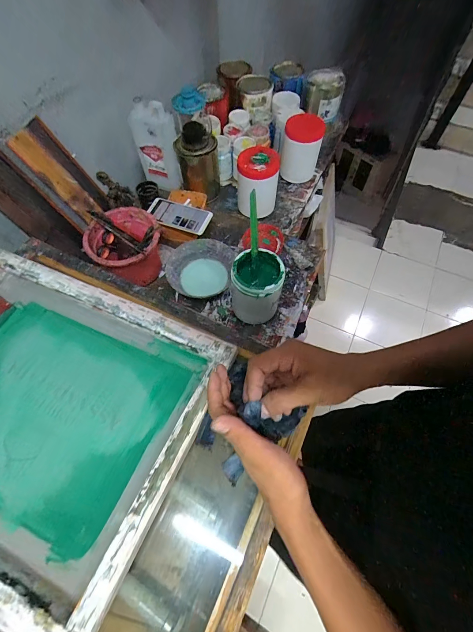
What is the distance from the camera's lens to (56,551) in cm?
33.7

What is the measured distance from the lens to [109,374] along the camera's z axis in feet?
1.431

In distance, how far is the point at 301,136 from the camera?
72.4 cm

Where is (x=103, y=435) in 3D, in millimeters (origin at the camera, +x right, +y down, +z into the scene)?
(-178, 160, 395)

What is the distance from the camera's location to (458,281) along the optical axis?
160.6cm

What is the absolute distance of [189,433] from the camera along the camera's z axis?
36.7 centimetres

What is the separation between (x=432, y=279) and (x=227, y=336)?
160.1 cm

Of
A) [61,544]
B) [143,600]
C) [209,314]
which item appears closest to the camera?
[61,544]

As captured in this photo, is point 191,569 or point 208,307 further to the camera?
point 208,307

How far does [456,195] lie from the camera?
1812 mm

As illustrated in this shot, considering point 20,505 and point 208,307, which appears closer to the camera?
point 20,505

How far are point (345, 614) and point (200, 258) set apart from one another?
61.6 centimetres

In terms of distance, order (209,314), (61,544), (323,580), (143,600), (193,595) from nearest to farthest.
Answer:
(323,580), (61,544), (143,600), (193,595), (209,314)

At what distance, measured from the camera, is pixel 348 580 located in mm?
259

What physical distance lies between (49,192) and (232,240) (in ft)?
1.360

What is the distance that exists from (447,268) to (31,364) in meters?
1.924

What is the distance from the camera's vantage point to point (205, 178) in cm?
78.1

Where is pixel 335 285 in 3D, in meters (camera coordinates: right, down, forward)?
(0.545, -0.169, 1.629)

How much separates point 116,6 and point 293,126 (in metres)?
0.494

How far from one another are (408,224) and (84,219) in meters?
1.734

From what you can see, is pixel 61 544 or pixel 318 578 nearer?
pixel 318 578

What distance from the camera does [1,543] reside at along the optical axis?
0.336m

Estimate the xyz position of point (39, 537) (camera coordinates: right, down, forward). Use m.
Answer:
(-0.227, 0.256, 0.341)
